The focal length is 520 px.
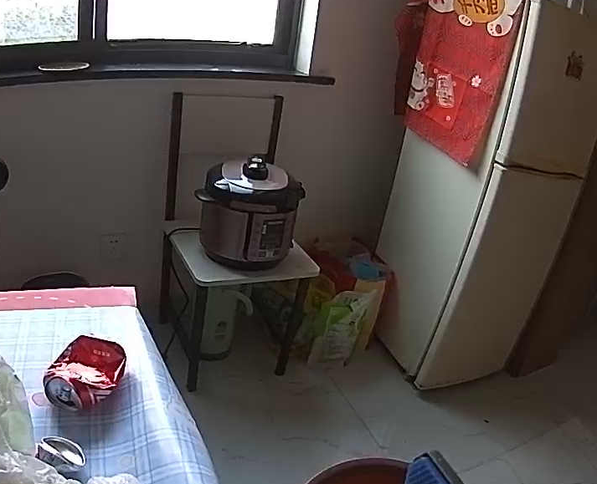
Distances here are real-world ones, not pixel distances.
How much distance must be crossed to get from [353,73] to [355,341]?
0.941 meters

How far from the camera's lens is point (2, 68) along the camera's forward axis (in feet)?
4.229

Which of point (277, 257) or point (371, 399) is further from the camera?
point (371, 399)

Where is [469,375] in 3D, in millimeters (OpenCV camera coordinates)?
(667, 482, 1850)

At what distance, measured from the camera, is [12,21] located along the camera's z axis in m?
1.275

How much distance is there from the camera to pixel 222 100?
1579mm

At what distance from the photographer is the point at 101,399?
52.5cm

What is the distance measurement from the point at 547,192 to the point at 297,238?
3.100 ft

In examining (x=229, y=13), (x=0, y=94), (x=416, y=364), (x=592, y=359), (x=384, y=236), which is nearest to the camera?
(x=0, y=94)

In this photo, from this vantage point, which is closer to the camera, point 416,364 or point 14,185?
point 14,185

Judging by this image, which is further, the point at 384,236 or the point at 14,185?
the point at 384,236

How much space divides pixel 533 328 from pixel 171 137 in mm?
1518

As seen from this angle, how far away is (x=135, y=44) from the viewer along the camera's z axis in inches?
58.81

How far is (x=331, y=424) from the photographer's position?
1.570m

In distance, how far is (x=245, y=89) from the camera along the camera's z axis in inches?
62.77

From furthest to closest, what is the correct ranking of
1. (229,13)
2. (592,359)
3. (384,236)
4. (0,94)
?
1. (592,359)
2. (384,236)
3. (229,13)
4. (0,94)

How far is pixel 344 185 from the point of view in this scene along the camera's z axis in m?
1.943

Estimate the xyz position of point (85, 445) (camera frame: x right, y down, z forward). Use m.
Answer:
(-0.228, 0.222, 0.496)

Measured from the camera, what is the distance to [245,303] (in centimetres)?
167.7

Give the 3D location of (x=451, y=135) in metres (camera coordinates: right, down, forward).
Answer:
(0.486, -0.339, 1.546)

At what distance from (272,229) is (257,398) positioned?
579 mm

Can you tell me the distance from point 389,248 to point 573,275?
29.71 inches

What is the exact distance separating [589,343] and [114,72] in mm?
2469
